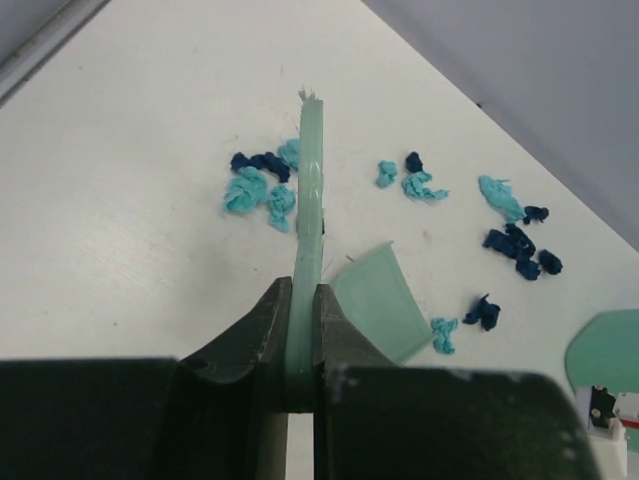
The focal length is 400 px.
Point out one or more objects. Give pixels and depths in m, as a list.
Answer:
- green hand brush (312, 180): 0.162 m

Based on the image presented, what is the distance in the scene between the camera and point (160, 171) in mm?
428

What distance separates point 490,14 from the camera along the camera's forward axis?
540mm

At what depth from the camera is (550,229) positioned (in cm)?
67.0

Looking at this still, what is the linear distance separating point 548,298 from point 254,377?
69.6cm

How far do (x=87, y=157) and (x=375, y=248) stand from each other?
0.346m

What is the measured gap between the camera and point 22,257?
0.363 meters

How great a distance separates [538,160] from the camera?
69.4 cm

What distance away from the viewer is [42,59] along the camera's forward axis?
1.328 ft

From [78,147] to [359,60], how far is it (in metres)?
0.383

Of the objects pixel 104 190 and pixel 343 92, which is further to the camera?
pixel 343 92

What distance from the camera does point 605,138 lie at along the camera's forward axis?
0.613 metres

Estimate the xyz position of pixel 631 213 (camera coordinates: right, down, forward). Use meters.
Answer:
(0.563, -0.047, 0.711)

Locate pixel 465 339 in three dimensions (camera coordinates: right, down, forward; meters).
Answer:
(0.206, 0.139, 0.556)

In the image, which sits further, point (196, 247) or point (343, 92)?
point (343, 92)

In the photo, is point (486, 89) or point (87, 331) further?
point (486, 89)

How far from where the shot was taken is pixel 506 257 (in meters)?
0.617

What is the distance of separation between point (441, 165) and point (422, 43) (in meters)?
0.197
